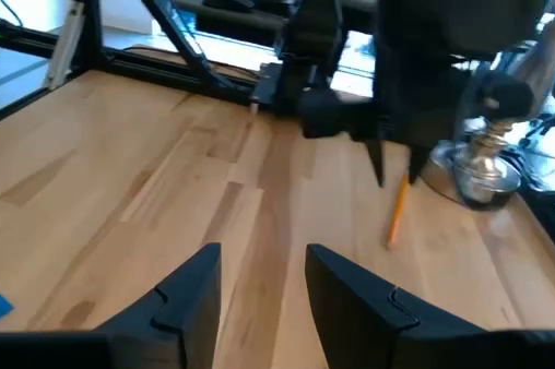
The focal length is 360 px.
How far forward, along the gripper's axis, is the pencil @ [394, 228] from the tips of the jaws (millimetres)? No need to be exact.
269
How far is the pencil @ [394, 228] laterally from where the fingertips are (millimetres)? No need to be exact. Count left as positive.
-170
